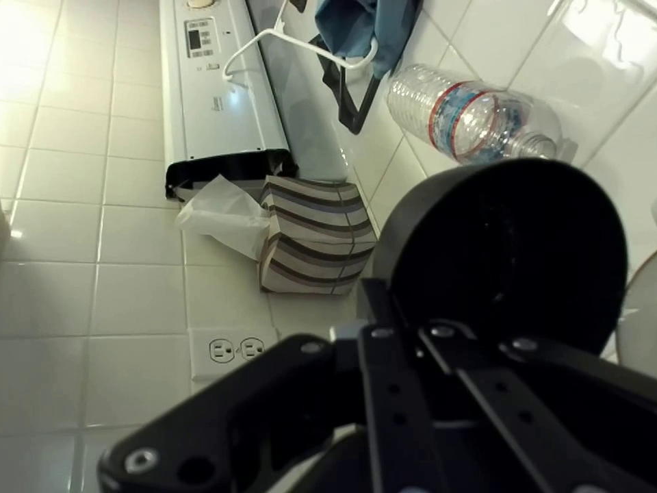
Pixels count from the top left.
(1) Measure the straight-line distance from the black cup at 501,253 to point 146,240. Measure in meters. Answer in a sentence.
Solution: The Euclidean distance from the black cup at 501,253 to point 146,240 measures 0.567 m.
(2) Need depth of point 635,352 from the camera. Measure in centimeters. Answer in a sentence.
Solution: The camera sees point 635,352 at a depth of 22.2 cm.
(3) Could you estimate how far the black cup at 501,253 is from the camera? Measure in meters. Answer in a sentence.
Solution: The black cup at 501,253 is at a depth of 0.210 m.
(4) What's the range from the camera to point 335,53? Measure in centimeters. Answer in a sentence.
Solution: The camera sees point 335,53 at a depth of 61.6 cm.
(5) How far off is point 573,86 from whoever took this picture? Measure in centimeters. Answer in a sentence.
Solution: Point 573,86 has a depth from the camera of 38.5 cm.
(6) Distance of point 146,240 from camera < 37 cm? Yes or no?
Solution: no
